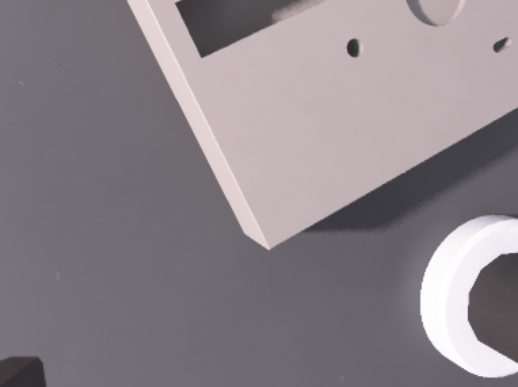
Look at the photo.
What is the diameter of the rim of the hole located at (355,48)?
Around 0.3 in

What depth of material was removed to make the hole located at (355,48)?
Around 0.4 in

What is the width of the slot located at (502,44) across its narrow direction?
Around 0.2 in

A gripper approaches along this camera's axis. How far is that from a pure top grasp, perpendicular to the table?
Around 18°

